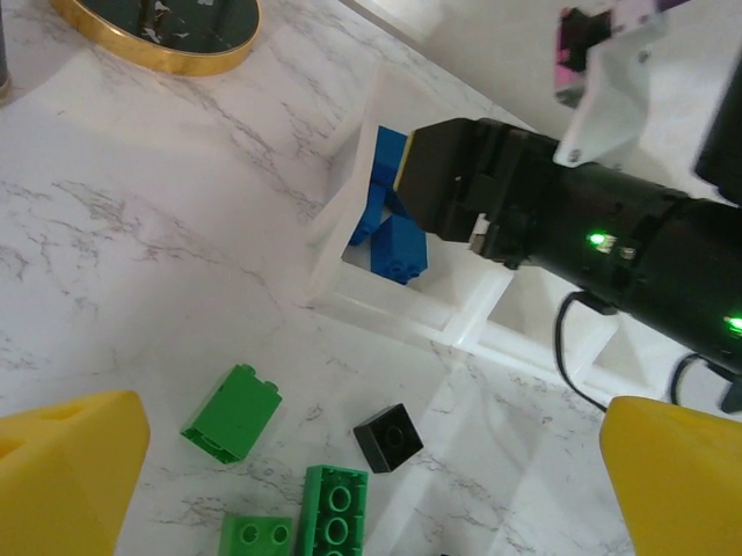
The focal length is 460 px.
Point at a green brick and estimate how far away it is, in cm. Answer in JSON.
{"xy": [225, 429], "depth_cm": 22.6}
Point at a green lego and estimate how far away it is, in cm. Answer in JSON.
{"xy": [246, 535], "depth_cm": 22.3}
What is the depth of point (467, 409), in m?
0.356
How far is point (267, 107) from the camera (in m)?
0.368
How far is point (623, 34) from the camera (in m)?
0.195
